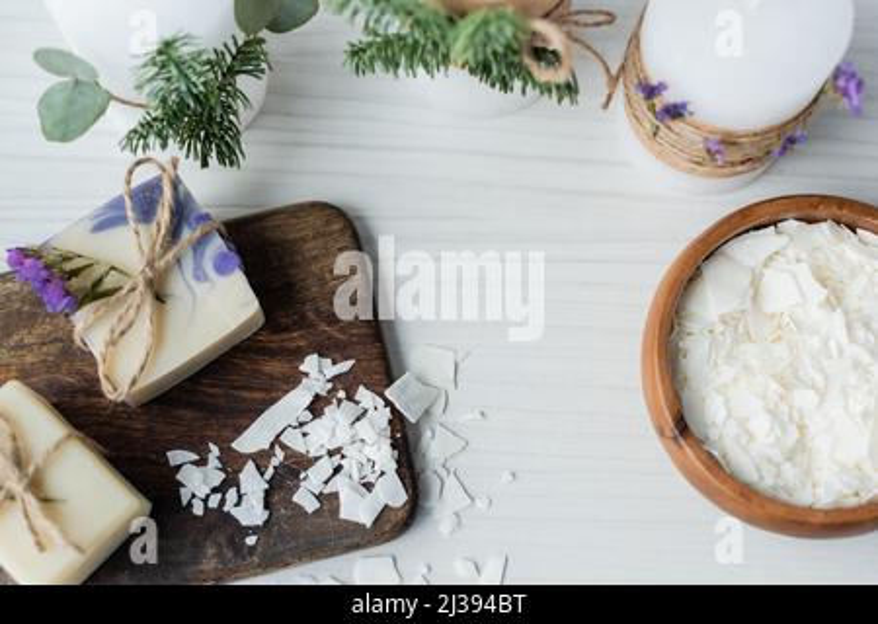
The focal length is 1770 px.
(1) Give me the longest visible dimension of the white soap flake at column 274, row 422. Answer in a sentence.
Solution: The real-world length of the white soap flake at column 274, row 422 comes to approximately 0.038 meters.
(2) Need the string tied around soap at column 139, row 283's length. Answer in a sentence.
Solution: Judging from the image, the string tied around soap at column 139, row 283 is about 0.097 meters long.
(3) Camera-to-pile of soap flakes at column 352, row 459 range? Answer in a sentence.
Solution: From the lens, the pile of soap flakes at column 352, row 459 is about 0.708 meters away.
